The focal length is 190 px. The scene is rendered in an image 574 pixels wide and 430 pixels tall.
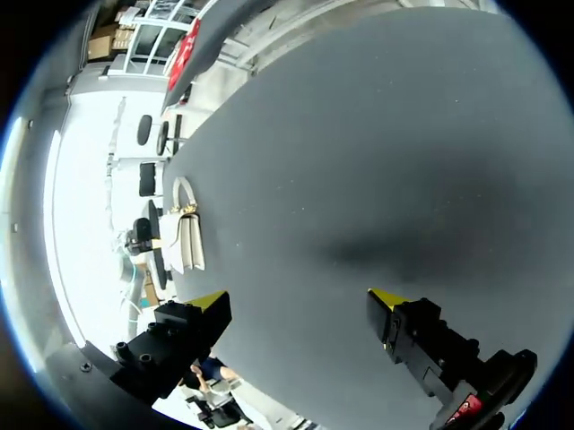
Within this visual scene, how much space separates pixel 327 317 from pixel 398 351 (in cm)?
14.1

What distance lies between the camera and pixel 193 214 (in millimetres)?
385

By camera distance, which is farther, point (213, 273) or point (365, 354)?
point (213, 273)

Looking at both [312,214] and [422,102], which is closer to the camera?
[422,102]

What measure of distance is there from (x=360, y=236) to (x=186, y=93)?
3.867 metres

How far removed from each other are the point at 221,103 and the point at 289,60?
2.013 meters

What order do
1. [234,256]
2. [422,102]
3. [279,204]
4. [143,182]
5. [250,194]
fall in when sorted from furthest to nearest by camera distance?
[143,182]
[234,256]
[250,194]
[279,204]
[422,102]

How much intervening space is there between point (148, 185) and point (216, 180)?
1584mm

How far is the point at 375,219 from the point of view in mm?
154

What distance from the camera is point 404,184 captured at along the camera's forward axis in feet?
0.439

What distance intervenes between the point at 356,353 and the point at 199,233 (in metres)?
0.379

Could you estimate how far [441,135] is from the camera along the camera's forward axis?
10.7cm

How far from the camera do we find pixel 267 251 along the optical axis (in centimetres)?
24.4

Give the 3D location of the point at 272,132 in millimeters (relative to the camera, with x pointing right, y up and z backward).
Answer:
(-32, 115, -221)

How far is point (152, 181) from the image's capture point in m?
1.340

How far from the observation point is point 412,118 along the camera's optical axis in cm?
12.0

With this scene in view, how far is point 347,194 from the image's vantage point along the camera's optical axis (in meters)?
0.168

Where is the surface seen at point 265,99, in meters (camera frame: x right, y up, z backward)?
(-0.046, 0.174, -0.226)

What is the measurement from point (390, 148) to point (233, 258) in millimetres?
277

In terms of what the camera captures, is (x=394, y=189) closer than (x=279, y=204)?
Yes

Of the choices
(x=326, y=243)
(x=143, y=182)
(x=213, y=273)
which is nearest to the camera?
(x=326, y=243)

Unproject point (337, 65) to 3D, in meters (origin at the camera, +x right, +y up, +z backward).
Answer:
(0.044, 0.172, -0.152)

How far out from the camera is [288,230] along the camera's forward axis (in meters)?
0.218
